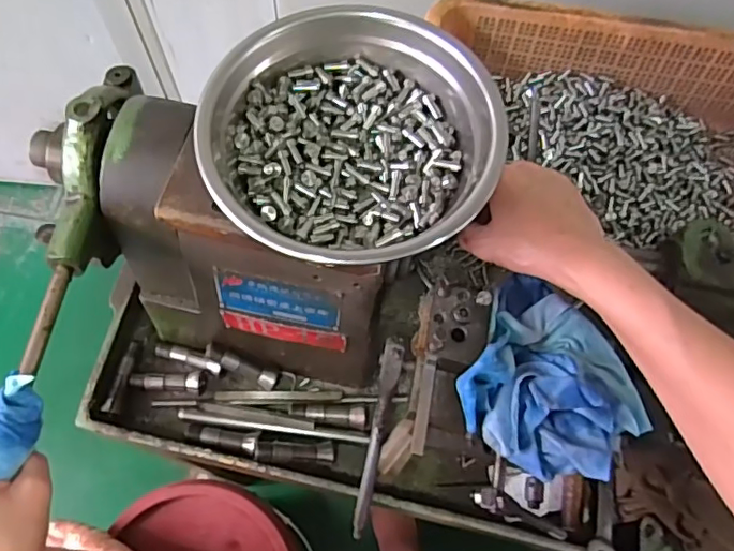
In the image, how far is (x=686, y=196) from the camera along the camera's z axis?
67.2cm

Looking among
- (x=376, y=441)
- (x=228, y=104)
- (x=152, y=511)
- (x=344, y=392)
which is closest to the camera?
(x=228, y=104)

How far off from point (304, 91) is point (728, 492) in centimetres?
32.2

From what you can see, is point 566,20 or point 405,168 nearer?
point 405,168

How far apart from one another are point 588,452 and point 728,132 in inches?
19.61

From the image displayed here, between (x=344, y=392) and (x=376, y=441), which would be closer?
(x=376, y=441)

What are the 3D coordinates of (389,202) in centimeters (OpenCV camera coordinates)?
(1.3, -4.5, 36.8)

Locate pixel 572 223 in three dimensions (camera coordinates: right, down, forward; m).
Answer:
(0.126, -0.033, 0.383)

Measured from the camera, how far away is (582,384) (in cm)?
39.7

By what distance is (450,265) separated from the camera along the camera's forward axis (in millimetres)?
488

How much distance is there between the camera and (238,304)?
0.483 metres

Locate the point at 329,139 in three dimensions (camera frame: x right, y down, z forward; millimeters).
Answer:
(-24, -87, 379)

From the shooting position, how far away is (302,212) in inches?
14.26

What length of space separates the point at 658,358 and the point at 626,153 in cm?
37.5

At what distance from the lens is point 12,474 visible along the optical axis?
13.74 inches

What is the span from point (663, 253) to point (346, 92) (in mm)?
245

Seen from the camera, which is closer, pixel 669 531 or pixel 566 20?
pixel 669 531

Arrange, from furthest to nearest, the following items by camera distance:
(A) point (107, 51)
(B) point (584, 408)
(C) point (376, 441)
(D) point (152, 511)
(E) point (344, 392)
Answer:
(A) point (107, 51) → (D) point (152, 511) → (E) point (344, 392) → (C) point (376, 441) → (B) point (584, 408)

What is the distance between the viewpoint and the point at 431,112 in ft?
1.249

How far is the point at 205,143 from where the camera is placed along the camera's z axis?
0.328 meters

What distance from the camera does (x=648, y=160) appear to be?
66.2cm

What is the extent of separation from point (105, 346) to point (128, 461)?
0.744m

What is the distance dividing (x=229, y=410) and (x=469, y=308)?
0.305 m
